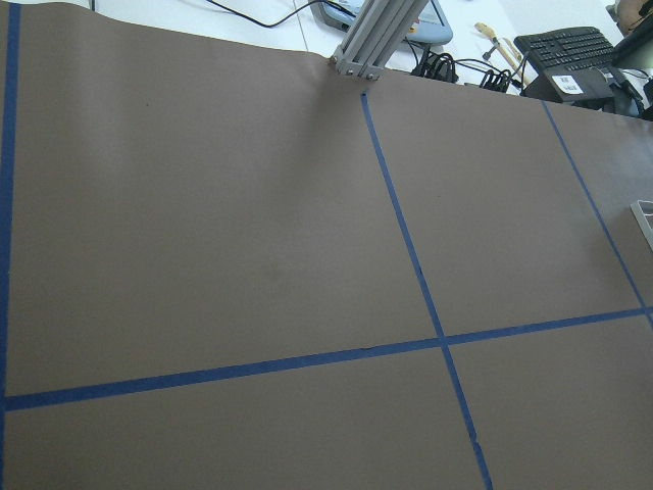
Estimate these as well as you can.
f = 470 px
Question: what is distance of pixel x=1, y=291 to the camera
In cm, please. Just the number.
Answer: 35.9

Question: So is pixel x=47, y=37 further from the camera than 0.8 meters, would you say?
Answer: no

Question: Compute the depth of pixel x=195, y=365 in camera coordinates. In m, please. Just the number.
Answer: 0.394

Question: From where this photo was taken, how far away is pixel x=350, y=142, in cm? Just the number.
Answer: 59.3

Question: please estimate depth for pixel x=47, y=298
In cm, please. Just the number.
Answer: 36.9

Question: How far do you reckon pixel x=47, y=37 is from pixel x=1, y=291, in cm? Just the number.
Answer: 27.2

